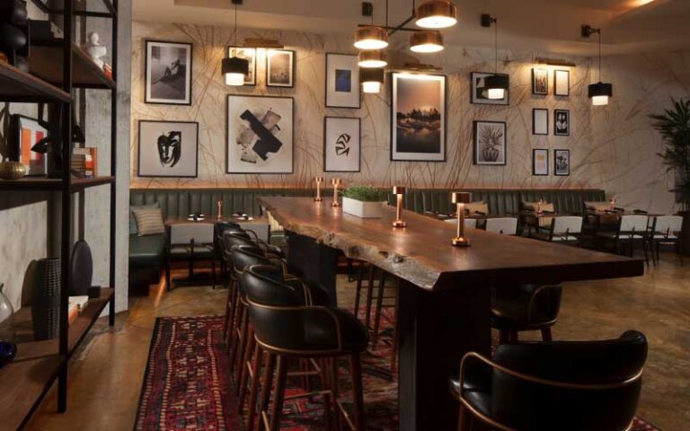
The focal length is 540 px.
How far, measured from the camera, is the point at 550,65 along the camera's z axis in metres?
9.05

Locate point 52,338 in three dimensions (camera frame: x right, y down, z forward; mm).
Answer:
(-1607, 679, 2980)

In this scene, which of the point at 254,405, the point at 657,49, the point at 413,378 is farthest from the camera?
the point at 657,49

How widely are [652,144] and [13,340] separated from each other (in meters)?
9.93

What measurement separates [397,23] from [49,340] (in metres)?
6.06

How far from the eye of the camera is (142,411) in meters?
2.87

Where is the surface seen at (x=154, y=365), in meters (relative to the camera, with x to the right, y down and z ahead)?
(-1.26, 0.99, 3.58)

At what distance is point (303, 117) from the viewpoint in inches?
313

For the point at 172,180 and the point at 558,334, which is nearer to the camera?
the point at 558,334

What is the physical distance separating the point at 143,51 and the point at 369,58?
3.84 m

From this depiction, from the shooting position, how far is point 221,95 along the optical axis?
25.0ft

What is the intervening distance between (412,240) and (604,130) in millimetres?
8288

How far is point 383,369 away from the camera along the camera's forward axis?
11.5 ft

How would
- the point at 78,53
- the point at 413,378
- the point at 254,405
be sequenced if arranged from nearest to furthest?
the point at 413,378 < the point at 254,405 < the point at 78,53

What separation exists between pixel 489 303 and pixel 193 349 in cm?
253

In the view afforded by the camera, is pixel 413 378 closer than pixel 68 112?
Yes

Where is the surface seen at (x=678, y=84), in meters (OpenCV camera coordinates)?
(5.87, -2.30, 9.55)

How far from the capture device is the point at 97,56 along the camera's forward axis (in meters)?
3.74

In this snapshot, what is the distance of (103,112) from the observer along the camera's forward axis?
450cm

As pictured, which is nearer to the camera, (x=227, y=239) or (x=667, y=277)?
(x=227, y=239)

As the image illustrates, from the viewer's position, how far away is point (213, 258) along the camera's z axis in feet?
19.4

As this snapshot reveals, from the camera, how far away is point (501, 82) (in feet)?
24.6

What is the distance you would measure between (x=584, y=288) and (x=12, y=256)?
560cm
